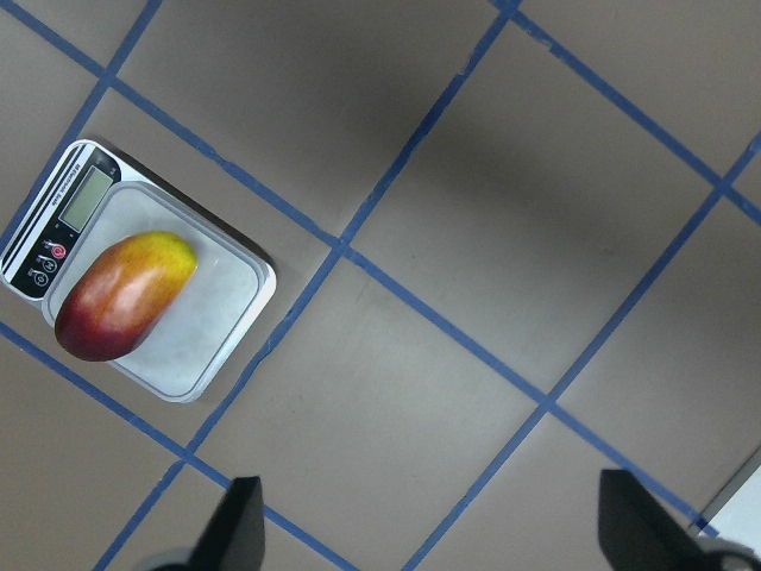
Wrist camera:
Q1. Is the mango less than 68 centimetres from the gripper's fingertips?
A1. yep

